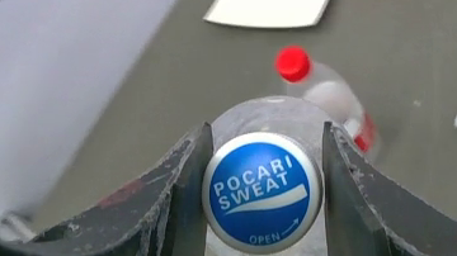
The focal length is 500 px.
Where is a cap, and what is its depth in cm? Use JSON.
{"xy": [263, 190], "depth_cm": 11.4}
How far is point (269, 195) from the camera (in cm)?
11.3
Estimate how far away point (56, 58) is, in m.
0.84
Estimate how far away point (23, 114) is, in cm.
81.4
